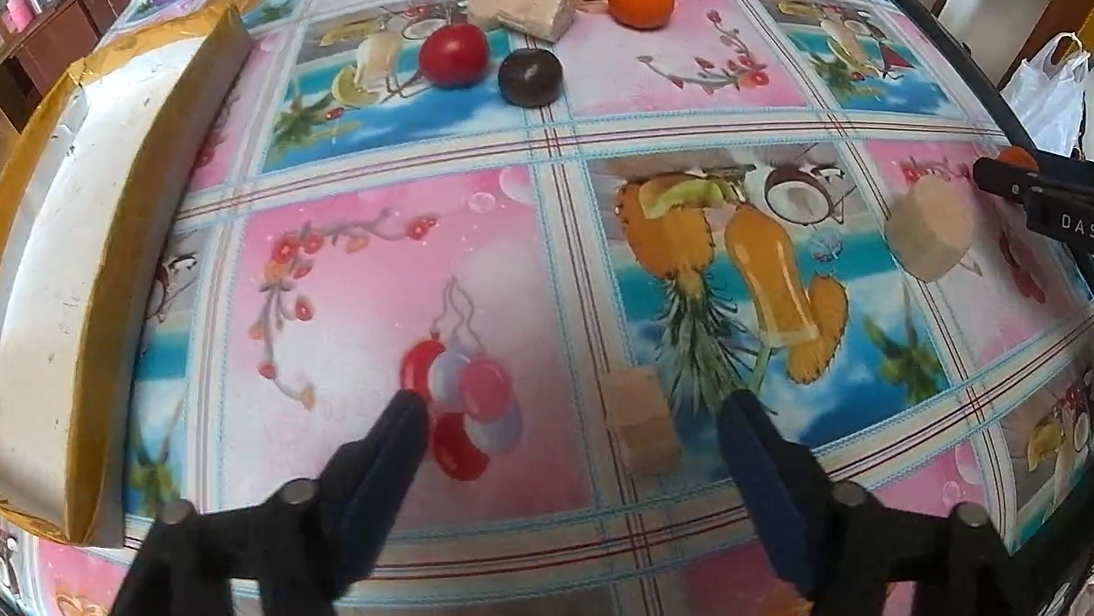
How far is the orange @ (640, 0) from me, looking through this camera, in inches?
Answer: 8.3 inches
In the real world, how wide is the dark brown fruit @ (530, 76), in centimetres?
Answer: 2.7 centimetres
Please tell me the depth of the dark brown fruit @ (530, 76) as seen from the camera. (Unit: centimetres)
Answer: 18.2 centimetres
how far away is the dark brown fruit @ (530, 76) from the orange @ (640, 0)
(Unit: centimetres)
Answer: 8.3 centimetres
